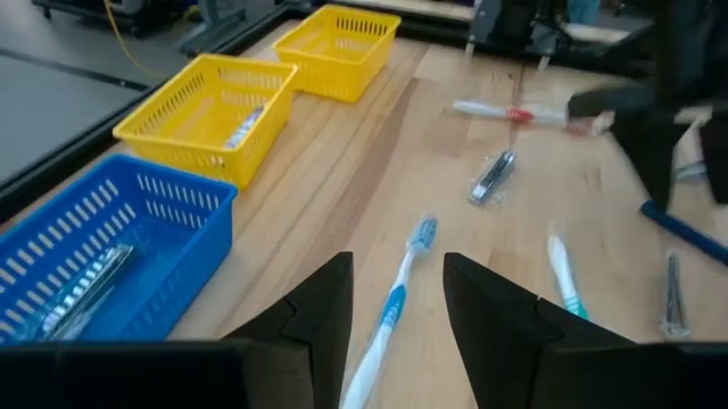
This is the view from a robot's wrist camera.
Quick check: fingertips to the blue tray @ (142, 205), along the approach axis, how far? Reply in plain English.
7.2 inches ahead.
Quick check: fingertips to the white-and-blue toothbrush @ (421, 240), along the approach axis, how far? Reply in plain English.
6.5 inches ahead.
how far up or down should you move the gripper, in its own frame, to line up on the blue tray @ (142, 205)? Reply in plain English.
For the arm to point straight at the blue tray @ (142, 205), its up/down shift in the gripper's own frame is 1.7 inches down.
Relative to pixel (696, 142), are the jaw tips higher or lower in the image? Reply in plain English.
In the image, the jaw tips appear lower than pixel (696, 142).
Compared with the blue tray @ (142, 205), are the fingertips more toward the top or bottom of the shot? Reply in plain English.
The fingertips are nearer the bottom of the shot than the blue tray @ (142, 205).
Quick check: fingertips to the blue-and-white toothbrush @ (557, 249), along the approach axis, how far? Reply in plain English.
6.8 inches ahead.
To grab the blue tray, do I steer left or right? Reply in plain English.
Left for the blue tray.
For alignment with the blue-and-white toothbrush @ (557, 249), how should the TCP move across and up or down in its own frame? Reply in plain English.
Go 5.7 inches to the right and 3.1 inches down.
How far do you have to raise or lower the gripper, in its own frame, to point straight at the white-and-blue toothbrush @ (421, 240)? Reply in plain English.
Go 2.6 inches down.
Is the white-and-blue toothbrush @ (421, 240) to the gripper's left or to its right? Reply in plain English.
Right for the white-and-blue toothbrush @ (421, 240).
